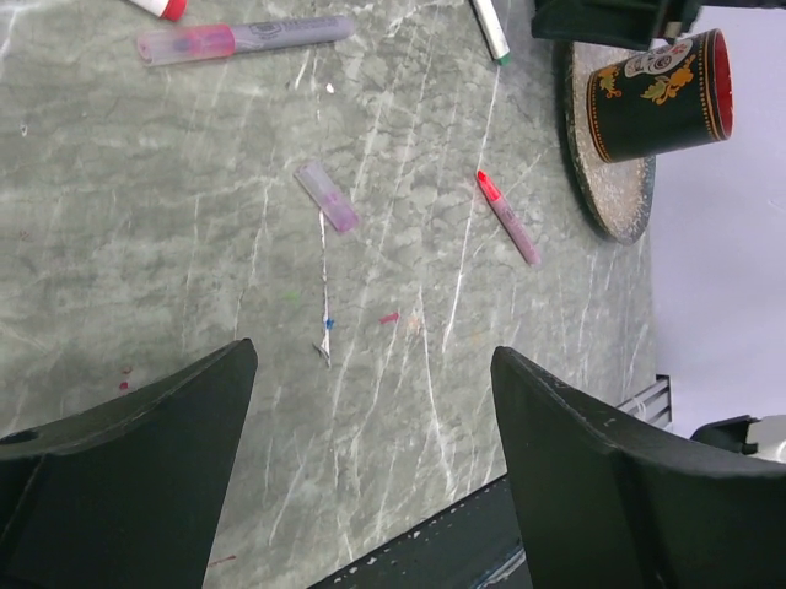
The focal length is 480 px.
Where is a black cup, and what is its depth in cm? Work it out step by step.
Pixel: (661, 101)
Opposite edges: (589, 112), (730, 82)
Size in pixels = sqrt((730 - 589)^2 + (112 - 82)^2) = 144 px
Real size ≈ 13.6 cm
Depth = focal length * real size / size in pixels = 480 * 13.6 / 144 = 45.3 cm
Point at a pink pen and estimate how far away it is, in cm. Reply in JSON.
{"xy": [500, 207], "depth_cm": 36.4}
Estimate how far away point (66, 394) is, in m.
0.16
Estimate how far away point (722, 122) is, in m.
0.46
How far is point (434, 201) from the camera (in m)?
0.32
